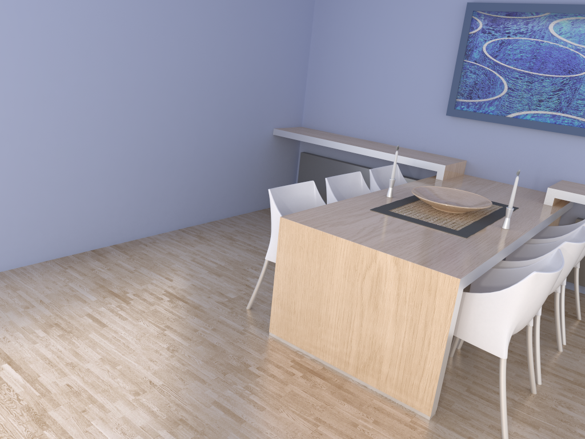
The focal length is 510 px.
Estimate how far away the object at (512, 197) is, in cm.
288.3
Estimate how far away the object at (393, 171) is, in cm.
332.2
